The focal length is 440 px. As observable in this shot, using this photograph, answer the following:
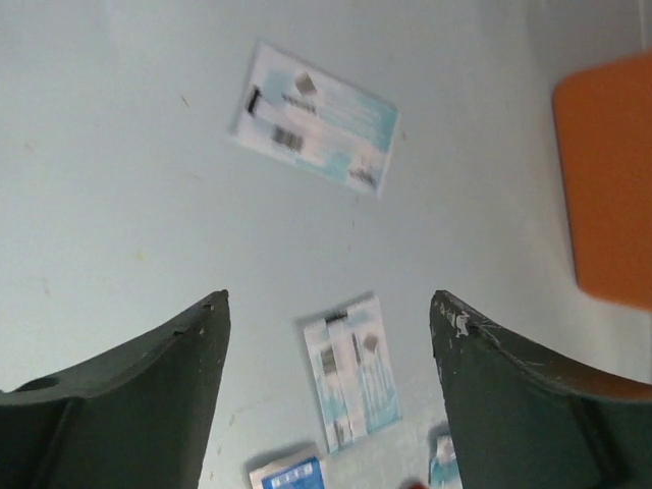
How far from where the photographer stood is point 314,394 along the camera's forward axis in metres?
0.29

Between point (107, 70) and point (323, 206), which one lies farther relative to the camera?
point (323, 206)

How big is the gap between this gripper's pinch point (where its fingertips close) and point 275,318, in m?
0.13

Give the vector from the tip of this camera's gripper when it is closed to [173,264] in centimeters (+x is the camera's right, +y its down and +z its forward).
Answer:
(-8.4, -0.8, 9.0)

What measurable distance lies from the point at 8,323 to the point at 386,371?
228mm

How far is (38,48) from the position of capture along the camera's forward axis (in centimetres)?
20.2

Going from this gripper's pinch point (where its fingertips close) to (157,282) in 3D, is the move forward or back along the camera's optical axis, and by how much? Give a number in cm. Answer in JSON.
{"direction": "forward", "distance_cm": 8.8}

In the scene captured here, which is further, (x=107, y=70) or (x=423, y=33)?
(x=423, y=33)

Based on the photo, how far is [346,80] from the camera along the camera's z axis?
275 millimetres

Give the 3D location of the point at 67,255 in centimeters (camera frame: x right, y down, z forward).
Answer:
(-12.7, 0.5, 21.6)

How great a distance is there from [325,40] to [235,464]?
26.5cm

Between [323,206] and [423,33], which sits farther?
[423,33]

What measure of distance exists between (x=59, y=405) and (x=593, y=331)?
0.48 meters

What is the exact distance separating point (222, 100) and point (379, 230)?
5.11 inches

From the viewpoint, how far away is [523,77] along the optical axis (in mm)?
346

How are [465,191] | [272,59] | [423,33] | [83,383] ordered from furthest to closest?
1. [465,191]
2. [423,33]
3. [272,59]
4. [83,383]

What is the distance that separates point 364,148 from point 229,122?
8.8 cm

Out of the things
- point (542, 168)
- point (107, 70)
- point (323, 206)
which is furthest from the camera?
point (542, 168)

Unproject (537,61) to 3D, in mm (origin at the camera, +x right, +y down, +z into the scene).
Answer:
(172, -149, 352)

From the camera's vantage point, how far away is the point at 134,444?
0.08 meters

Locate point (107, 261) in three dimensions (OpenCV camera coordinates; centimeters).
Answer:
(-11.2, 0.9, 22.5)

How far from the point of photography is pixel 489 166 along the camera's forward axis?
34.0 cm

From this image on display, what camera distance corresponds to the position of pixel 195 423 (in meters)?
0.11

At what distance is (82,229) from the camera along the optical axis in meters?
0.22

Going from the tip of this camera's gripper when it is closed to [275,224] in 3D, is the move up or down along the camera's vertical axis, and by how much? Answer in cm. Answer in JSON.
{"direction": "up", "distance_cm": 3.1}

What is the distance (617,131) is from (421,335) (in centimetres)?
21.1

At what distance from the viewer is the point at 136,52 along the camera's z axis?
0.723 ft
